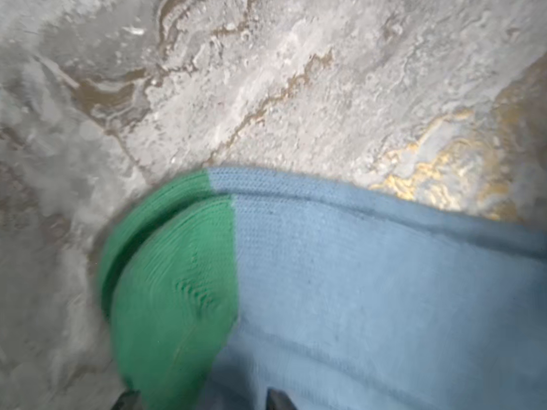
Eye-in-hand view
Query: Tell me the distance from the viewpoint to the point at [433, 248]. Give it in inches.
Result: Roughly 4.8 inches from the viewpoint.
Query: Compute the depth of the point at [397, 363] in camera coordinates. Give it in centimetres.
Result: It's 11.9 centimetres away.
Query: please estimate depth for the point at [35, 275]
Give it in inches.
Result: About 4.6 inches.
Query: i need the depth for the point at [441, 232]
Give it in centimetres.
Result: About 12.3 centimetres.
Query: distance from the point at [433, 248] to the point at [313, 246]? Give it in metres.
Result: I'd say 0.038 metres.
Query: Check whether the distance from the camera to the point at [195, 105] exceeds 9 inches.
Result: No
